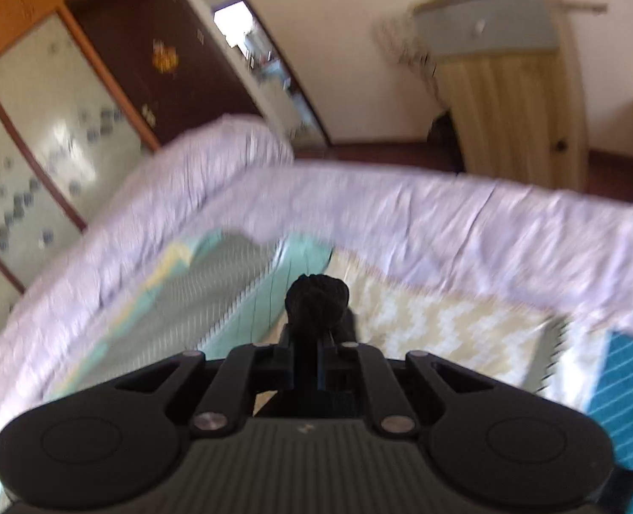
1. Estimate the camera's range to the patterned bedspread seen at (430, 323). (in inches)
9.4 inches.
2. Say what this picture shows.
A black gripper is held over a bed with a colourful patterned cover and shiny lilac bedding in a bedroom.
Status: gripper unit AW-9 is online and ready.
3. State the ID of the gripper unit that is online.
The gripper unit that is online is AW-9.
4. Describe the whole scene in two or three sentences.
The view is tilted and looks across a bed, with a black gripper in the foreground. The bed has a multicoloured patterned cover and shiny pale purple fabric along its far side. Behind it are a dark brown door, a wooden cabinet with a grey drawer, and pale panels with brown trim on the left.
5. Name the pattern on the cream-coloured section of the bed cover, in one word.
Zigzag
